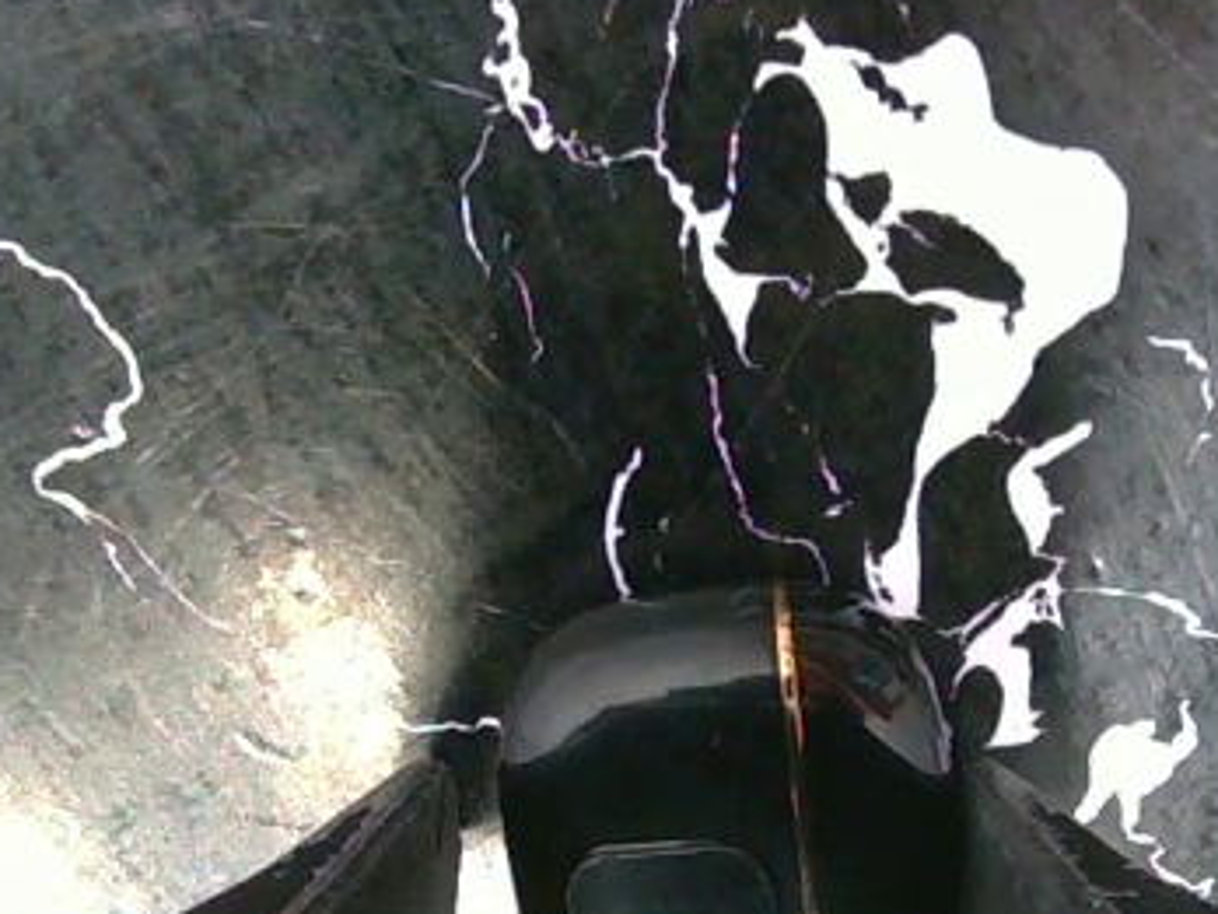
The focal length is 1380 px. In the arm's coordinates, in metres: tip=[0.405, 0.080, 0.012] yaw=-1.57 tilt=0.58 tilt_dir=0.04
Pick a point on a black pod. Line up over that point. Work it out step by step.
Black pod: at (729, 880)
Where the gripper would land: (694, 795)
Gap right in the picture: about 0.004 m
Gap up in the picture: about 0.001 m
Picture right, in the arm's axes = (cos(yaw), sin(yaw)) = (cos(-1.57), sin(-1.57)) = (0.001, -1.000)
Picture up, in the arm's axes = (-sin(yaw), cos(yaw)) = (1.000, 0.001)
Move = gap right * picture right + gap up * picture up = 0.004 * (0.001, -1.000) + 0.001 * (1.000, 0.001) = (0.001, -0.004) m
Target = tip + move = (0.405, 0.080) + (0.001, -0.004) = (0.406, 0.076) m
Length of the move = sqrt(0.001^2 + (-0.004)^2) = 0.004 m
Already lined up (within 0.02 m)? 0.004 < 0.02, so yes
